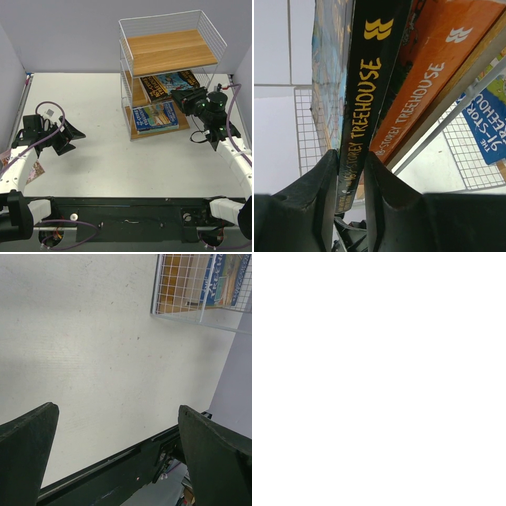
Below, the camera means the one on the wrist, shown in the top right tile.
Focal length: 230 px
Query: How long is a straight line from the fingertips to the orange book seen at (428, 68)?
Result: 7.8 centimeters
